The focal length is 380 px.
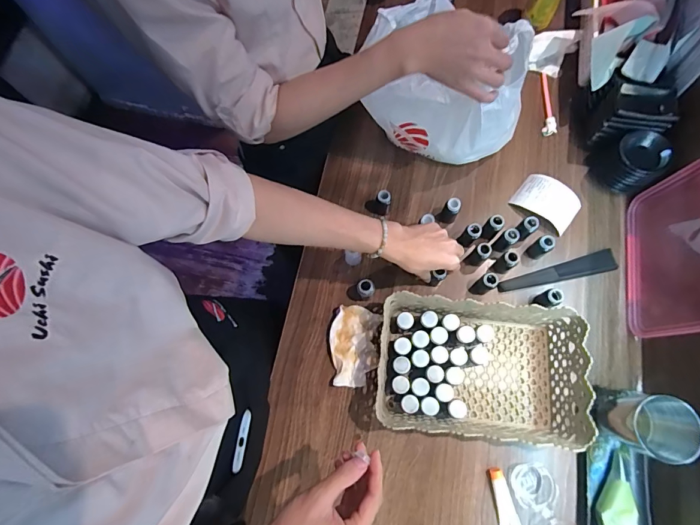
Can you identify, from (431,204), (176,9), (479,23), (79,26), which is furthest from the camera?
(79,26)

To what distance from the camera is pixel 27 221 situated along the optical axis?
23.8cm

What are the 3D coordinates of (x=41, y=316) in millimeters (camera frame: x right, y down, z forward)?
(-200, 35, 247)

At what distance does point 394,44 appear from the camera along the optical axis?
1.569 feet

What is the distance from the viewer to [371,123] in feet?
2.48

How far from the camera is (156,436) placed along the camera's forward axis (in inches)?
12.69

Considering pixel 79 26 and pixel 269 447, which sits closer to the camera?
pixel 269 447

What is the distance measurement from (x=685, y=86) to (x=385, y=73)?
55.0cm

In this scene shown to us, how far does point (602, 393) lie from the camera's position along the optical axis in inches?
23.44

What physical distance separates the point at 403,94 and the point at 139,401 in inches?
22.60

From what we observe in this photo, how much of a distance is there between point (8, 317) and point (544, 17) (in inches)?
40.45

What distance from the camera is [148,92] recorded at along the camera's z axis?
4.839ft

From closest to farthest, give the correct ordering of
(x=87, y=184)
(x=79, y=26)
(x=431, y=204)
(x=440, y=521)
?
1. (x=87, y=184)
2. (x=440, y=521)
3. (x=431, y=204)
4. (x=79, y=26)

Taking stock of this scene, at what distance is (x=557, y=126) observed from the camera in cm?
76.4

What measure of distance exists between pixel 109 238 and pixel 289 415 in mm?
424

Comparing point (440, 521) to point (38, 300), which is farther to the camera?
point (440, 521)

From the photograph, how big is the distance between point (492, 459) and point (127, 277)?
57.1cm

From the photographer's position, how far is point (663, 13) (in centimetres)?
68.3

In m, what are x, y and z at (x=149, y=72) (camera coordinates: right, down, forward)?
(-0.738, -0.700, 1.407)

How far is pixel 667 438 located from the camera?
1.649 feet

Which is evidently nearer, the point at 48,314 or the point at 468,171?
the point at 48,314

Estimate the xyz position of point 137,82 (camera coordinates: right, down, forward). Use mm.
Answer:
(-796, -675, 1432)

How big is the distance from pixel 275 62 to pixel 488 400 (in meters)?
0.61
